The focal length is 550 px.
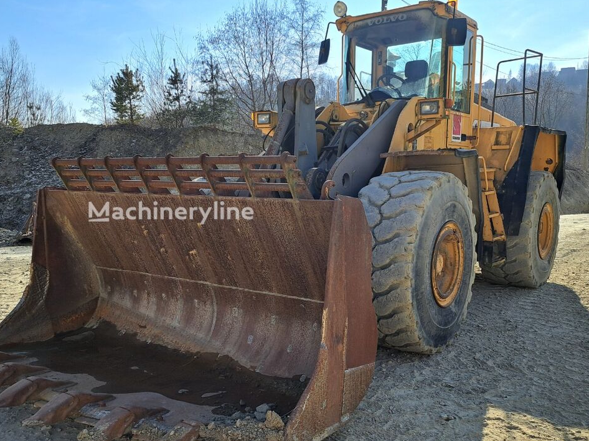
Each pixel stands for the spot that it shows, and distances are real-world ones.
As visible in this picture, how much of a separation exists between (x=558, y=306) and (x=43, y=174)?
1898 cm

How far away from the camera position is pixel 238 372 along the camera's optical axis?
3.27 metres

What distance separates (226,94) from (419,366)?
23.7m

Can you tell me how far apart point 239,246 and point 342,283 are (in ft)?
3.19

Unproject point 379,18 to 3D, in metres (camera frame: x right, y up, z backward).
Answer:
(0.83, 1.96, -5.49)

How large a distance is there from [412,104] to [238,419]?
317 cm

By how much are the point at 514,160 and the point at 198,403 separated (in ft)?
15.4

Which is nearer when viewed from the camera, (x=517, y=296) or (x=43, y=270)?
(x=43, y=270)

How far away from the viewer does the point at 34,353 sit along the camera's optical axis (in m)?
3.61

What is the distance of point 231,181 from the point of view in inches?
135

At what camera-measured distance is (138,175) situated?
361 cm

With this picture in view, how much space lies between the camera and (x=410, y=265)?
346cm

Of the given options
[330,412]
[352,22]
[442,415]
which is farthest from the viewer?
[352,22]

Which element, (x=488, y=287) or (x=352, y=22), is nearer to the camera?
(x=352, y=22)

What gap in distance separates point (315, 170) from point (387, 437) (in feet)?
7.01

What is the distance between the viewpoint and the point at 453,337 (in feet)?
13.7

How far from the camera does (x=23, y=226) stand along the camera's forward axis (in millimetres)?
13238

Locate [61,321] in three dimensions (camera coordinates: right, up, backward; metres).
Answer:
(-1.74, -0.76, -4.10)

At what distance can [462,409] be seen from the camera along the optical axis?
3235 millimetres

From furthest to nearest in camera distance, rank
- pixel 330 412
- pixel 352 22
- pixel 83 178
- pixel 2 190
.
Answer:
pixel 2 190
pixel 352 22
pixel 83 178
pixel 330 412

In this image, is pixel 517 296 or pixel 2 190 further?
pixel 2 190

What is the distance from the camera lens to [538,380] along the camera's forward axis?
370 cm

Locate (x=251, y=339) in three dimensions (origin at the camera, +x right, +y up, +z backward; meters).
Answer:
(-0.27, -0.76, -3.47)
